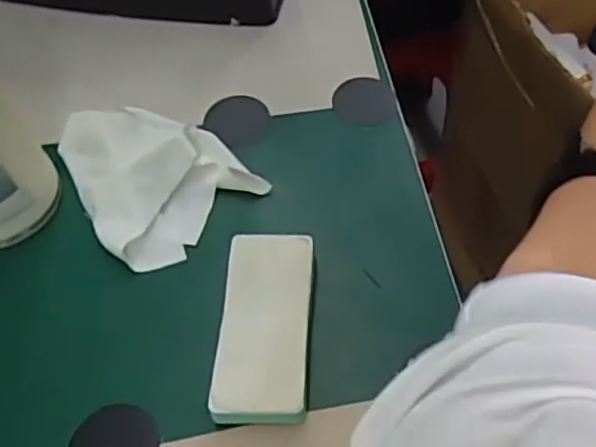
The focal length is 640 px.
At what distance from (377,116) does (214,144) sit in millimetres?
96

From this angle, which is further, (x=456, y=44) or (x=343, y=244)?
(x=456, y=44)

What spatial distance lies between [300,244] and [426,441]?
0.20 m

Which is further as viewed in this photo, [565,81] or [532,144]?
[532,144]

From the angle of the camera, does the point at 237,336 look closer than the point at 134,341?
Yes

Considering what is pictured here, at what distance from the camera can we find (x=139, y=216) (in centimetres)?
33.7

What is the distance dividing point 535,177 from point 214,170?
1.285 ft

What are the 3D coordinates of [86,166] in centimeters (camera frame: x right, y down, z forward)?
(-11.4, -3.1, 36.0)

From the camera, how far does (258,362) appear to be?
11.12 inches

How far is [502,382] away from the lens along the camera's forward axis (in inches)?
4.87

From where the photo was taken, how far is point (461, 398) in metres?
0.12

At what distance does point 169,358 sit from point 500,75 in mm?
455

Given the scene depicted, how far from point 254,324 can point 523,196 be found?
18.17 inches

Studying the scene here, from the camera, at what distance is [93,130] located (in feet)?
1.20

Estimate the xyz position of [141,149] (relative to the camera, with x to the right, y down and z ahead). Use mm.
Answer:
(-84, -40, 354)

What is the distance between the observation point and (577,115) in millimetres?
530

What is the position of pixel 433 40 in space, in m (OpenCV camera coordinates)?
(0.180, -0.244, 0.833)

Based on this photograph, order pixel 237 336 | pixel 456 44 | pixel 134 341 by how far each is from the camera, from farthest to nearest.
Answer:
pixel 456 44 > pixel 134 341 > pixel 237 336

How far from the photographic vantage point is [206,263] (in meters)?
0.34

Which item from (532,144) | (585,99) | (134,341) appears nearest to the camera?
(134,341)

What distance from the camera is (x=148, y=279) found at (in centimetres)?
33.3

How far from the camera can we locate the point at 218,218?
1.140 ft

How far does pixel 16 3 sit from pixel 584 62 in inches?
29.15
